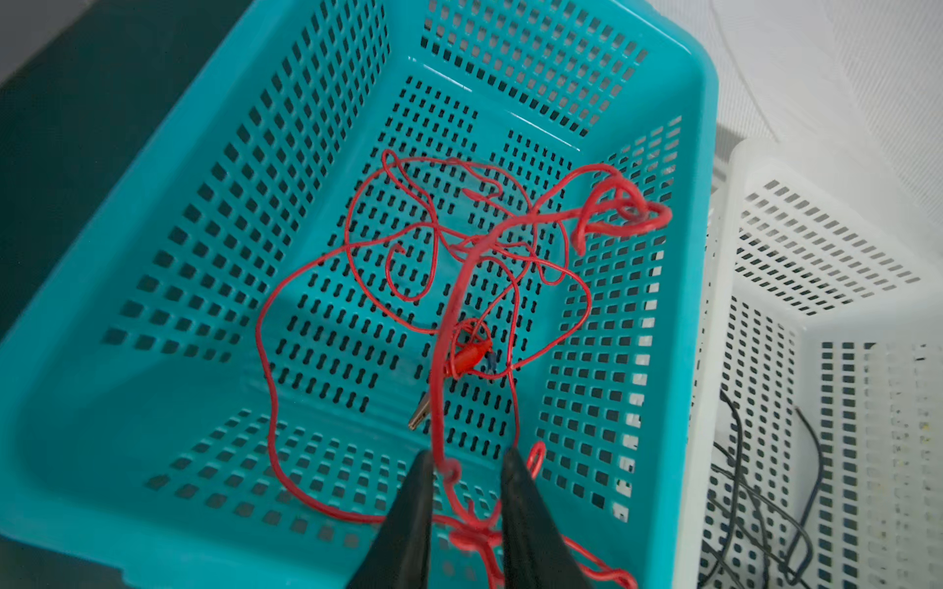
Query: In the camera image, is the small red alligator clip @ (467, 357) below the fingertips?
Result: no
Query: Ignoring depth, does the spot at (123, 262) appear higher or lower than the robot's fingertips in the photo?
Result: higher
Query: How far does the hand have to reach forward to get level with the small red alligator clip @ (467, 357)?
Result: 12.3 centimetres
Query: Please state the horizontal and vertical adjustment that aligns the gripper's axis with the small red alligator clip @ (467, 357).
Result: 0.3 centimetres to the right / 5.9 centimetres down
